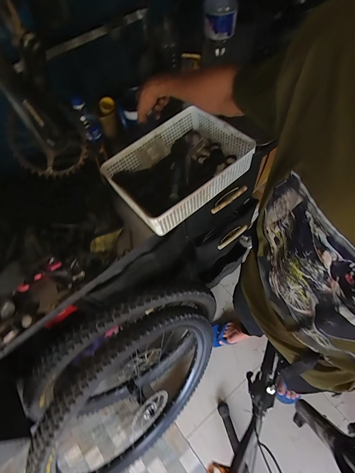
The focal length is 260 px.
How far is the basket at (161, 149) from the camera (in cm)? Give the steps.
Edges: (127, 204), (230, 125)
Actual size ≈ 34.2 cm
Size in pixels = sqrt((230 - 127)^2 + (204 - 125)^2) = 130 px
Distance = focal length * actual size / size in pixels = 260 * 34.2 / 130 = 68.4 cm
